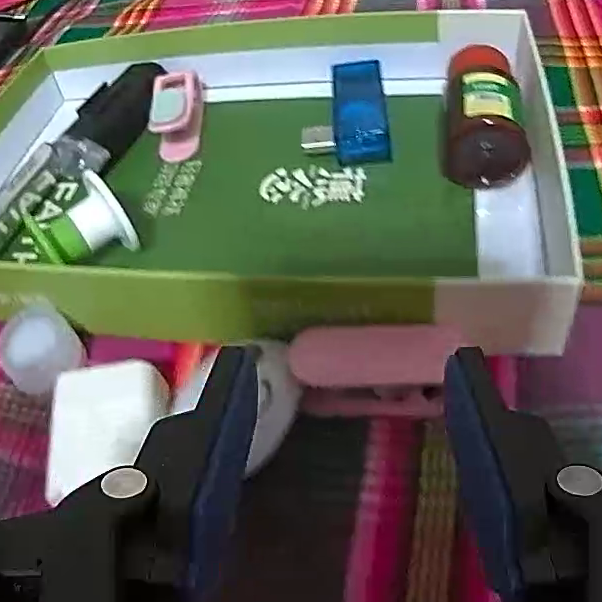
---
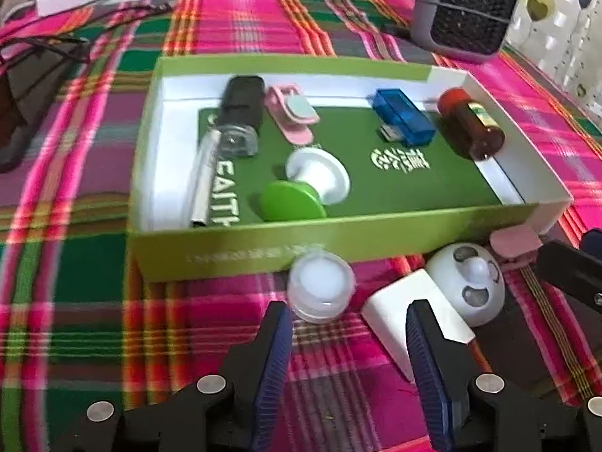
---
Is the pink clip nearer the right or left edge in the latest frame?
Right
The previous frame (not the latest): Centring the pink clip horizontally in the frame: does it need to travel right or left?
Right
